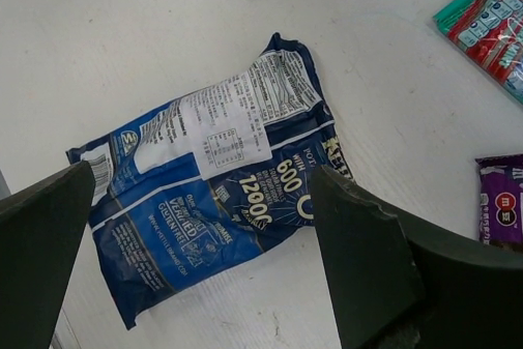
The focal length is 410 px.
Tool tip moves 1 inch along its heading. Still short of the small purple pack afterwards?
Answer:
yes
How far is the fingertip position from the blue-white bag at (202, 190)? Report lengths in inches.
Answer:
4.9
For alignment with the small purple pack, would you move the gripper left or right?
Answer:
right
